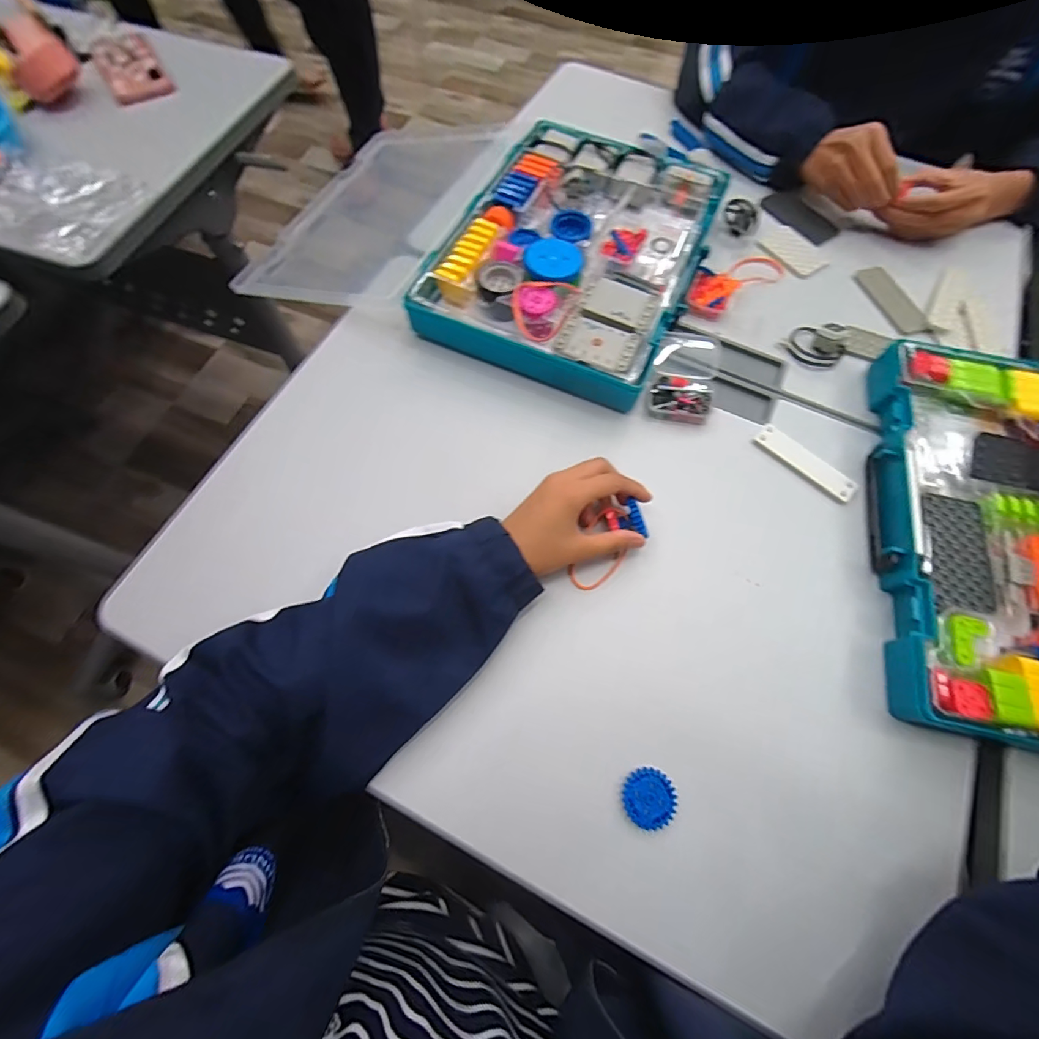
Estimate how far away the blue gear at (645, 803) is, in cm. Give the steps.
Endpoints: (648, 766), (648, 831)
True size: about 4.8 cm
Apparent size = 831 - 766 = 65 px
Focal length: about 450 px
Depth = focal length * true size / apparent size = 450 * 4.8 / 65 = 33.2 cm
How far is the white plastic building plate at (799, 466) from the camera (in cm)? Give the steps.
Endpoints: (759, 431), (853, 497)
True size: about 11.1 cm
Apparent size = sqrt((853 - 759)^2 + (497 - 431)^2) = 115 px
Depth = focal length * true size / apparent size = 450 * 11.1 / 115 = 43.4 cm
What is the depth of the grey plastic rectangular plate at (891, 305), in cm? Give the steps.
Endpoints: (863, 269), (920, 334)
True size: about 10.1 cm
Apparent size = sqrt((920 - 863)^2 + (334 - 269)^2) = 86 px
Depth = focal length * true size / apparent size = 450 * 10.1 / 86 = 52.8 cm
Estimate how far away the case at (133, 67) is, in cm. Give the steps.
Endpoints: (110, 34), (149, 100)
True size: about 11.5 cm
Apparent size = sqrt((149 - 110)^2 + (100 - 34)^2) = 77 px
Depth = focal length * true size / apparent size = 450 * 11.5 / 77 = 67.2 cm
